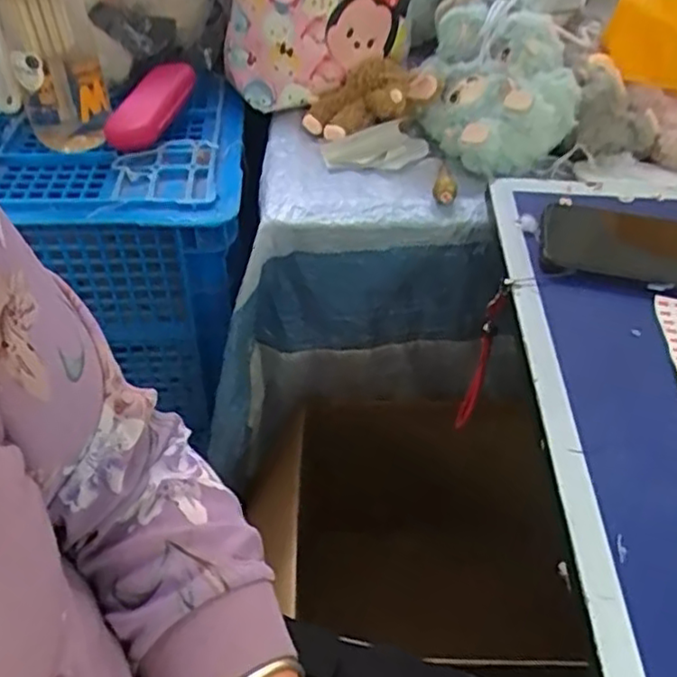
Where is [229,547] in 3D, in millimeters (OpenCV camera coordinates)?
(-56, 108, 348)

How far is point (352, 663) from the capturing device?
16.49 inches

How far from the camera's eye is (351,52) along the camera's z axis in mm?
656

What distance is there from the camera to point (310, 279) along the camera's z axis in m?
0.62

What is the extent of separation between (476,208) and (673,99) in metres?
0.27

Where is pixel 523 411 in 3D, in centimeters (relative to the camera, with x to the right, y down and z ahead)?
(19.8, 7.8, 72.2)

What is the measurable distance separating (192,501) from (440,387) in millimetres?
428

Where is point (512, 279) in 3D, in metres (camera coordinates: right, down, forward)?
(0.131, -0.045, 0.509)

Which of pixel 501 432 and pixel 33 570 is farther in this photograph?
pixel 501 432

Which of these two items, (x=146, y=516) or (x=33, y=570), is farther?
(x=146, y=516)

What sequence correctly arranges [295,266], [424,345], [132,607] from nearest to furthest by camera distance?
[132,607] → [295,266] → [424,345]

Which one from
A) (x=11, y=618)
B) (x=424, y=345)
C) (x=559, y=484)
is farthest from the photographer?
(x=424, y=345)

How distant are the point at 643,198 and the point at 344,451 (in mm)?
482

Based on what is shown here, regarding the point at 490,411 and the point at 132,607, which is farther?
the point at 490,411

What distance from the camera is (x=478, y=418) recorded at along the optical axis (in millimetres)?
762

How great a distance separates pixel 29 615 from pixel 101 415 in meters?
0.11

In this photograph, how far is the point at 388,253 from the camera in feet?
1.97

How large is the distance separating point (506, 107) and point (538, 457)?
365 mm

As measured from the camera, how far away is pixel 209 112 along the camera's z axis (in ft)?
2.30

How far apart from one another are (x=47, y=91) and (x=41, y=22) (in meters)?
0.06

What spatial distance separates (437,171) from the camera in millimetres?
614

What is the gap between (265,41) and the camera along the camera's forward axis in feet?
2.13

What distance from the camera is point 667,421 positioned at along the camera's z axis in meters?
0.42
